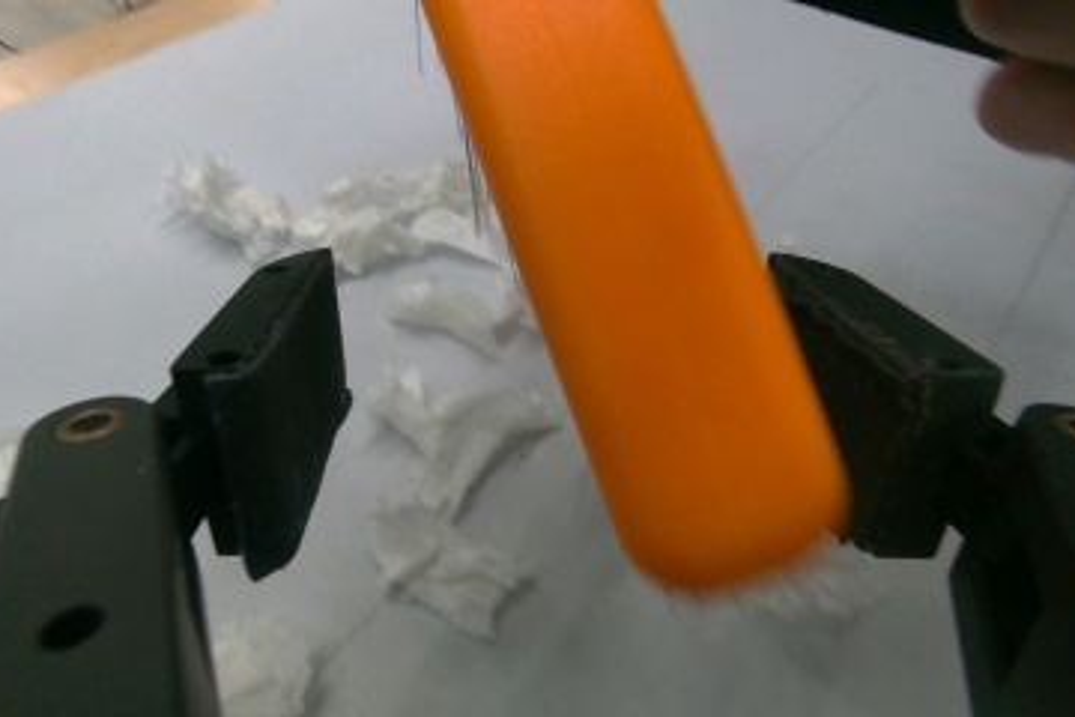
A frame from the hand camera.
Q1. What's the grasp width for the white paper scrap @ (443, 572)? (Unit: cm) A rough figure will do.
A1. Something like 2 centimeters.

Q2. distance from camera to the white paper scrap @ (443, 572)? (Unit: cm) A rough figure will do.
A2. It's about 16 centimeters away.

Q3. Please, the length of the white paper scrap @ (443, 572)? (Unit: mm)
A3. Around 37 millimeters, longest side.

